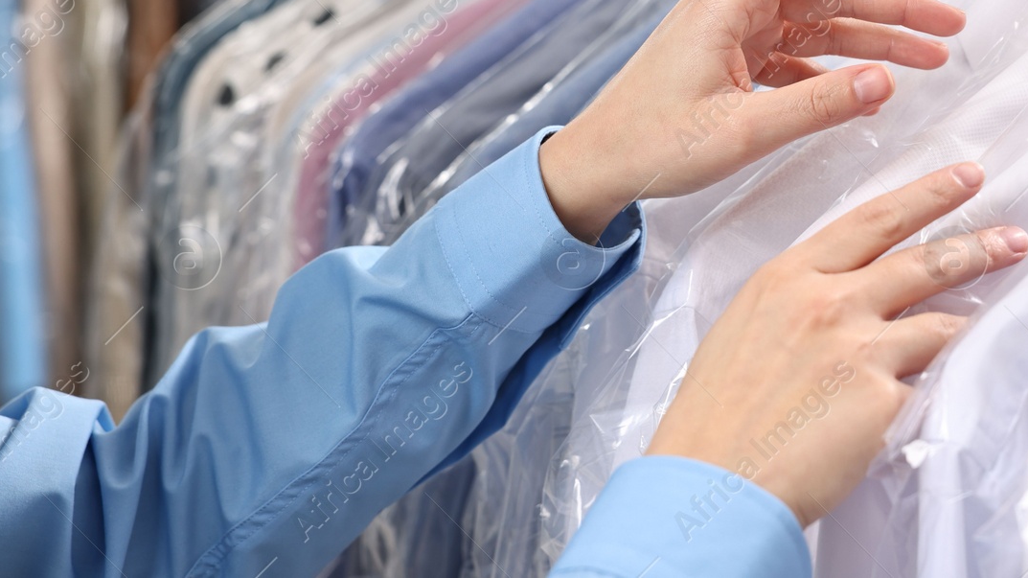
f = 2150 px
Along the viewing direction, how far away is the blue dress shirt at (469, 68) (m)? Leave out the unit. 1.325
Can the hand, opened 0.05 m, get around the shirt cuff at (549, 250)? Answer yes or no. no
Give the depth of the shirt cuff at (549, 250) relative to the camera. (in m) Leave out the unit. 1.032
